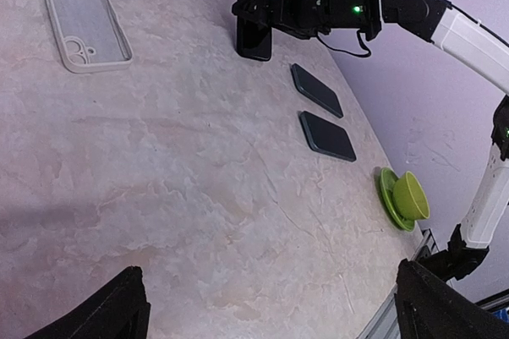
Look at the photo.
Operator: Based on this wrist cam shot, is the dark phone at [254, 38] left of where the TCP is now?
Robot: Yes.
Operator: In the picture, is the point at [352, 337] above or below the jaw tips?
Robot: Below.
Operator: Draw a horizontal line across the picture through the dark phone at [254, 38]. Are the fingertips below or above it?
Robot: Below.
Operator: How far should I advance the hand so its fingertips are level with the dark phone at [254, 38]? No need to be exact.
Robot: 41 cm.
